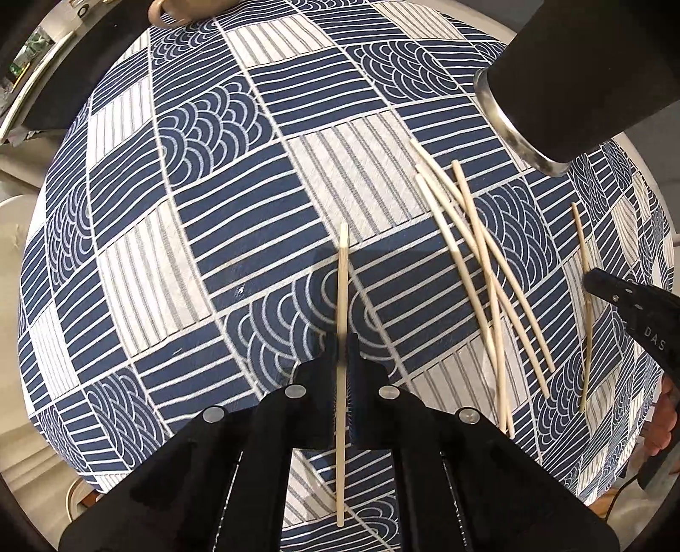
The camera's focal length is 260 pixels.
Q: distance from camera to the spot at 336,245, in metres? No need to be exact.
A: 0.13 metres
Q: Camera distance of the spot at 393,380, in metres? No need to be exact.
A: 0.13 metres
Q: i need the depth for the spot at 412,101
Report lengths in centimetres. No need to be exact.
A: 15 centimetres
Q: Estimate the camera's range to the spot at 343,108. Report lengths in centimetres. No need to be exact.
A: 14 centimetres
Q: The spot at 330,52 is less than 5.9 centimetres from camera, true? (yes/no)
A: no
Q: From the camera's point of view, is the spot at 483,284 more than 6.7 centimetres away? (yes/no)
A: yes
